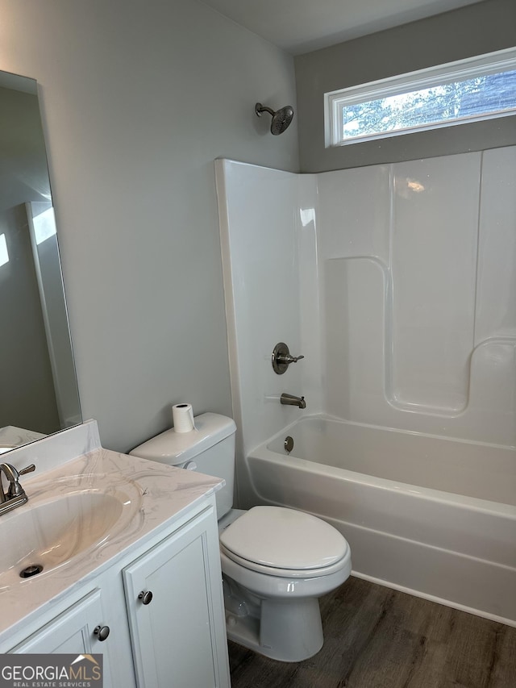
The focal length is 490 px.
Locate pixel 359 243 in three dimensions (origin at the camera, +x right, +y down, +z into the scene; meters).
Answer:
(0.57, -0.56, 2.75)

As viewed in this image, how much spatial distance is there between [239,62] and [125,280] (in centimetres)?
126

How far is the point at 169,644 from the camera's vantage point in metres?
1.30

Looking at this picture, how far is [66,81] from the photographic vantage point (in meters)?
1.55

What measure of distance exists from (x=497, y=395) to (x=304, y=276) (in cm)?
122

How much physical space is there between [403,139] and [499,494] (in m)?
1.88

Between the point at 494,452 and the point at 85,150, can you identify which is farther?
the point at 494,452

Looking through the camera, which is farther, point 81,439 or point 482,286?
point 482,286

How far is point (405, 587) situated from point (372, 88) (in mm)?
2504

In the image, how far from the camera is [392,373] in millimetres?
2803

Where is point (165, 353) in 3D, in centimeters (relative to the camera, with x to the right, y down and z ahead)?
(-38, 4, 201)

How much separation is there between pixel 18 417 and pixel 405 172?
2149 millimetres

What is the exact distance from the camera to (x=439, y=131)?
245 centimetres

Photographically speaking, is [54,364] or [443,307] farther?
[443,307]

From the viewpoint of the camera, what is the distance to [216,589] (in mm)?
1458

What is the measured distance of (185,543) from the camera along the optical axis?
1320 millimetres

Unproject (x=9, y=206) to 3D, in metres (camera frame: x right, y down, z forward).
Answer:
(-0.72, -0.40, 1.43)

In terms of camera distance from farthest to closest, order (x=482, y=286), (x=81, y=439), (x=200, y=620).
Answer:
1. (x=482, y=286)
2. (x=81, y=439)
3. (x=200, y=620)

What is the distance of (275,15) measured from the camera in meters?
2.21

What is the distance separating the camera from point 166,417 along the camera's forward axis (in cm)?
203

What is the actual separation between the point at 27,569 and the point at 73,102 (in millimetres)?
1396

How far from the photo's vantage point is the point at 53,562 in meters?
1.32

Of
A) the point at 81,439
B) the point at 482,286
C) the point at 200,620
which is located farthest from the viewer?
the point at 482,286
